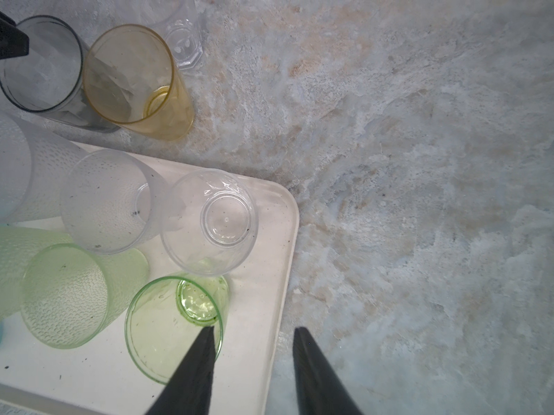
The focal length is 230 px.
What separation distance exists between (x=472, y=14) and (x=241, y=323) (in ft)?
1.244

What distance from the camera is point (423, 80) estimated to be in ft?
0.839

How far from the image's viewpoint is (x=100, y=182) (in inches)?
6.39

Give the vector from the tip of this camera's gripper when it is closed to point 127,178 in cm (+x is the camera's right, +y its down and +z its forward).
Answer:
(-10.0, -7.0, 7.0)

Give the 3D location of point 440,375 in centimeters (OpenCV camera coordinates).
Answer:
(16.0, 15.6, 24.9)

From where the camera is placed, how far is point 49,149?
0.156m

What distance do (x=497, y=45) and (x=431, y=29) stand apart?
0.214ft

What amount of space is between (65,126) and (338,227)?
1.061 ft

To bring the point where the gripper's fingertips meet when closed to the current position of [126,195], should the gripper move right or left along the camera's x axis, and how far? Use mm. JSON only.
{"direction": "left", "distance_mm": 102}

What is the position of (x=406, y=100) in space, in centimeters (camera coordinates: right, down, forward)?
(13.2, -10.4, 25.5)

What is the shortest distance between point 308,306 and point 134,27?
0.280 m

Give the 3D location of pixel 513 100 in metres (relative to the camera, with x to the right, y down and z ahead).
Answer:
(0.234, -0.100, 0.258)

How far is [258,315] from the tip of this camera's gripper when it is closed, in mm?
158

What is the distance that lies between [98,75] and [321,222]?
23.6 centimetres

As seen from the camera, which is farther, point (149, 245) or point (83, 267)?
point (149, 245)

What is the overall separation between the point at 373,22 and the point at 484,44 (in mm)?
111

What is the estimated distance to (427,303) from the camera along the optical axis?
250 millimetres

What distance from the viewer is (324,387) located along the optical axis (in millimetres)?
65

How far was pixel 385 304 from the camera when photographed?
24.9cm

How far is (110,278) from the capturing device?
0.166 metres

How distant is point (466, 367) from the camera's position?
250 millimetres

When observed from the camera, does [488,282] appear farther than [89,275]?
Yes

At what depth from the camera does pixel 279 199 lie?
9.61 inches

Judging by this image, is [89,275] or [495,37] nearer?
[89,275]

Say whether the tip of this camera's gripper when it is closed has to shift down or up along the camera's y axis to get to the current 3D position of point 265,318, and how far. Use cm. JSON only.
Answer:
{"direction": "down", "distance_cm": 5.8}
